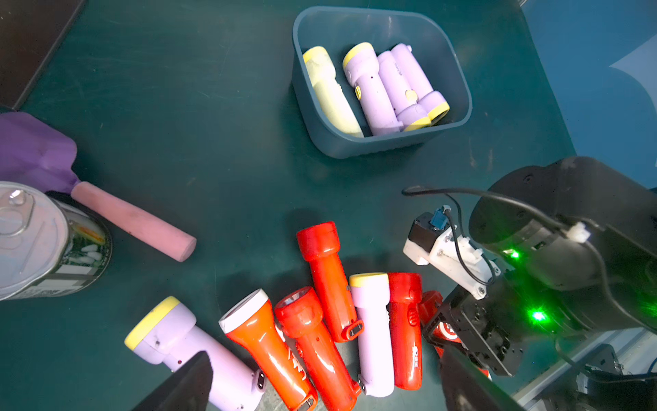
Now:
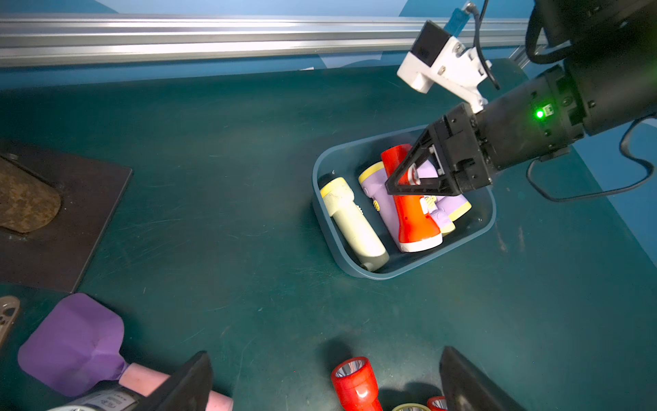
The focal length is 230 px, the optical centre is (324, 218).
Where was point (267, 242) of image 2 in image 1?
[241, 108]
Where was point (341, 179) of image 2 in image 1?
[323, 49]
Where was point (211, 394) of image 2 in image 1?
[174, 228]
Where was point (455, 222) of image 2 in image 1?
[431, 120]
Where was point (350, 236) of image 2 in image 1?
[329, 109]
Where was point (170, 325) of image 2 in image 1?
[131, 165]
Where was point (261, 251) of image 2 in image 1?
[234, 116]
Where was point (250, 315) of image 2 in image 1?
[219, 172]
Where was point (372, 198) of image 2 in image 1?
[354, 86]
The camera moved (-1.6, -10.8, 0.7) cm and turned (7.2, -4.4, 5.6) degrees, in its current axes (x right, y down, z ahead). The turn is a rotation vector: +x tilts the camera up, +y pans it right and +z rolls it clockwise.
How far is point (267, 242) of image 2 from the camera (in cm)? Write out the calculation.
Match in image 1: (241, 108)
Lens distortion: small, but non-square pixels can throw off triangulation
Depth by eye ≈ 29.5 cm
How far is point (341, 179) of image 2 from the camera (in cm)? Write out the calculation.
Match in image 1: (323, 49)
Lens distortion: small, but non-square pixels can throw off triangulation
Depth by eye ≈ 29.2 cm
